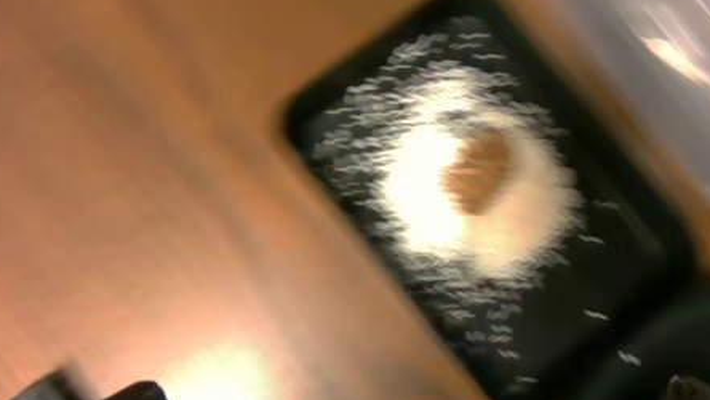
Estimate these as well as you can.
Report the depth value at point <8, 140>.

40.1 centimeters

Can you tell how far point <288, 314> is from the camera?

37.4 centimeters

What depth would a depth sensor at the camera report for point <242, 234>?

38.5 centimeters

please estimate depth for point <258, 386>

36.8 centimeters

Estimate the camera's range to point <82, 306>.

38.1 centimeters

